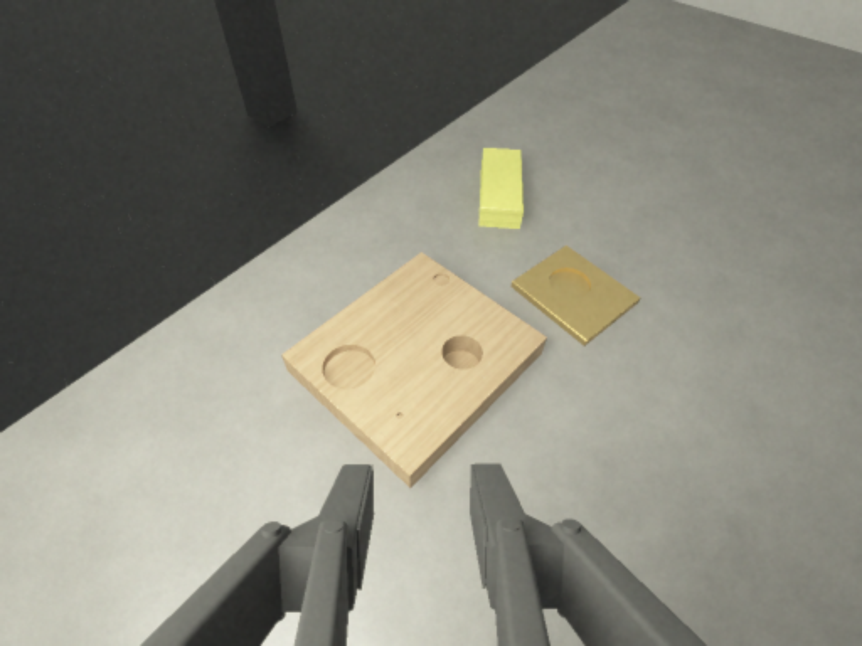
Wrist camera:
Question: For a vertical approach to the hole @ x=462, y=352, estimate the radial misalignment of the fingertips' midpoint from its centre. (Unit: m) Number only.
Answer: 0.185

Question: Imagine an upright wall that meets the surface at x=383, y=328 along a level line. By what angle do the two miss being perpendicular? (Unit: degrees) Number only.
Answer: 0

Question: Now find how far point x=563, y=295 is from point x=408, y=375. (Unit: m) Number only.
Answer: 0.185

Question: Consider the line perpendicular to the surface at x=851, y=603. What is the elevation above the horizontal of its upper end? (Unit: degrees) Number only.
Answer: 90

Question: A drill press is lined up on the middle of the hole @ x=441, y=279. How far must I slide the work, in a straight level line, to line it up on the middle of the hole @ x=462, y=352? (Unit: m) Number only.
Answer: 0.084

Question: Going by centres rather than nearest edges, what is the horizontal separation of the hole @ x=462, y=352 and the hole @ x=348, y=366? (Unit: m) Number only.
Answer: 0.095

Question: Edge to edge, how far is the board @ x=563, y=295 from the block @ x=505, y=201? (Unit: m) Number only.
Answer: 0.053

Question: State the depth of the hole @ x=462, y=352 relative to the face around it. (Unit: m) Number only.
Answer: 0.023

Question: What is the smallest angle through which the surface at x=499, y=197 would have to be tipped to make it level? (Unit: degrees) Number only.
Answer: 0

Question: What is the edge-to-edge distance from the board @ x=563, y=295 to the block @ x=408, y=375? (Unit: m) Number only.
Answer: 0.037

